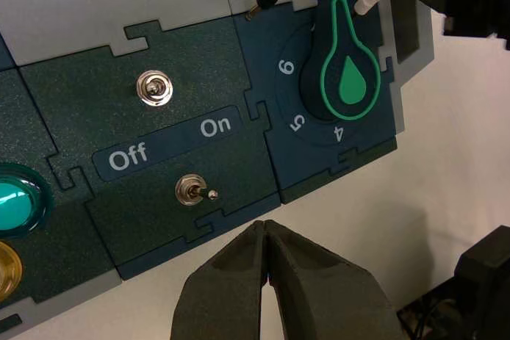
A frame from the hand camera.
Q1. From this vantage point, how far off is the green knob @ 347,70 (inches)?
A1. 6.7 in

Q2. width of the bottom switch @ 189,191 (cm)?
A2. 1.7 cm

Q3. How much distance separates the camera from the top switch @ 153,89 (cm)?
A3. 15.0 cm

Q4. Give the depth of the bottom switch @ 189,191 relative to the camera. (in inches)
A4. 6.5 in

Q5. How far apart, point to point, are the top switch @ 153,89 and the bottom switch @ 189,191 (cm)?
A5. 5.3 cm

